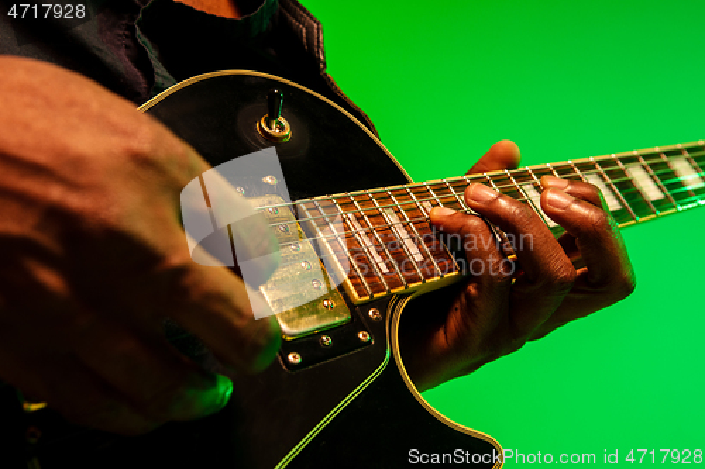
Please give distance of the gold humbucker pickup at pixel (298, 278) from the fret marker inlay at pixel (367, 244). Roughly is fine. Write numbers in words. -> Four centimetres.
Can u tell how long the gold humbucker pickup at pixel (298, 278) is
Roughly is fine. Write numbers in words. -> Six centimetres.
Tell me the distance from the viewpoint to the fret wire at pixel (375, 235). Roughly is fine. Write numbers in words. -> Twenty-three centimetres.
